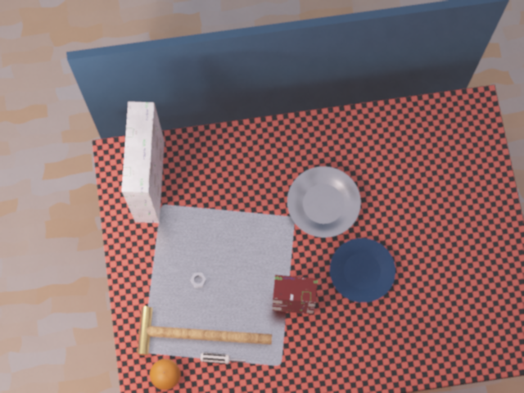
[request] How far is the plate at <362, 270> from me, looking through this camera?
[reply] 2.73 m
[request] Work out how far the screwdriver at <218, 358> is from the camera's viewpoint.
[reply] 2.65 m
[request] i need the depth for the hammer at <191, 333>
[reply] 2.66 m
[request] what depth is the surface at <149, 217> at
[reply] 2.71 m
